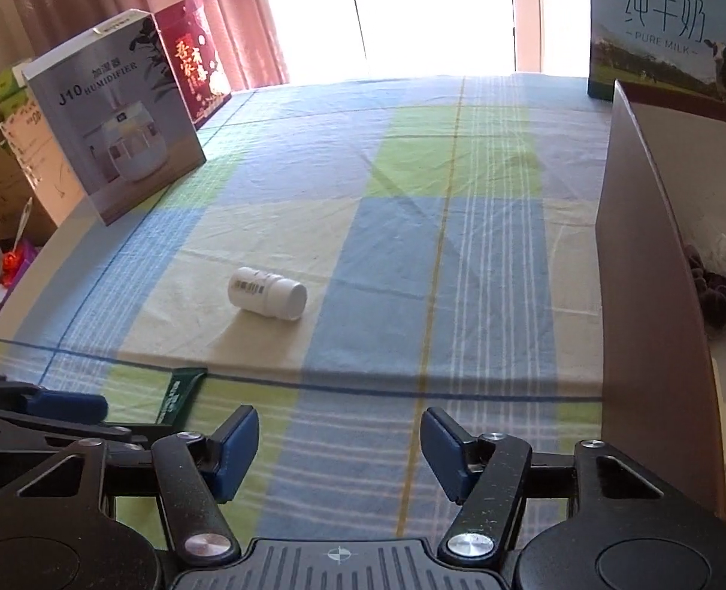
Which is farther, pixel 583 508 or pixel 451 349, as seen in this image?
pixel 451 349

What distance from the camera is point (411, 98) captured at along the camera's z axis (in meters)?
0.48

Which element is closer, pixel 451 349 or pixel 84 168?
pixel 451 349

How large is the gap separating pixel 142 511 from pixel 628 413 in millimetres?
244

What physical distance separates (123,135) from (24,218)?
751 mm

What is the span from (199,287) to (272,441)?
142 mm

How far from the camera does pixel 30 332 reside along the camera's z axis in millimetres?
318

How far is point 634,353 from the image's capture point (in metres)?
0.17

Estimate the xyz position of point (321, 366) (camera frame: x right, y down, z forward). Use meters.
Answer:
(-0.023, 0.041, 0.255)

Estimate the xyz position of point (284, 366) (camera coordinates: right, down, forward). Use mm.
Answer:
(-46, 42, 259)

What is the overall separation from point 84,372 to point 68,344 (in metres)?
0.04

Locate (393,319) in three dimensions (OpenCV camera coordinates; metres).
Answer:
(0.019, 0.015, 0.270)

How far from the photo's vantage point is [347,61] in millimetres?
1459

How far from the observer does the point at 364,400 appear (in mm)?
237

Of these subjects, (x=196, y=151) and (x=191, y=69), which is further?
(x=191, y=69)

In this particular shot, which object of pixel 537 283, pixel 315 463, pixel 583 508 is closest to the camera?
pixel 583 508

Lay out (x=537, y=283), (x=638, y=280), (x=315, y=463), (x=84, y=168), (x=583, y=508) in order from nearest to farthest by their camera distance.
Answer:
(x=583, y=508) → (x=638, y=280) → (x=315, y=463) → (x=537, y=283) → (x=84, y=168)

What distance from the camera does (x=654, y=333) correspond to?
14.1cm

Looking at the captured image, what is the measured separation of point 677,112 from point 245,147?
1.336 feet

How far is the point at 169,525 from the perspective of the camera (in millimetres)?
59

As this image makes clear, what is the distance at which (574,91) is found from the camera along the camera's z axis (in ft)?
1.48

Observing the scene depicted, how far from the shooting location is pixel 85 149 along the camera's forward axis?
34.6 centimetres

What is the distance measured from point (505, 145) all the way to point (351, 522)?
1.112 ft
